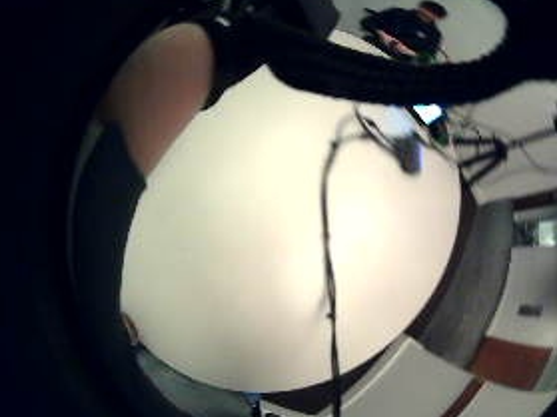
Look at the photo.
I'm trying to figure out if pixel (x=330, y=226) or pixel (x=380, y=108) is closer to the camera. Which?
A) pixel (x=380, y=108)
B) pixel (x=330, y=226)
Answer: B
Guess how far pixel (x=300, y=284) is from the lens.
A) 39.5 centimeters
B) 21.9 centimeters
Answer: B
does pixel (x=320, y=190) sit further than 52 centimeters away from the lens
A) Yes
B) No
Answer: B
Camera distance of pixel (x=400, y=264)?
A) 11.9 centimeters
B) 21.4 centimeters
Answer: B
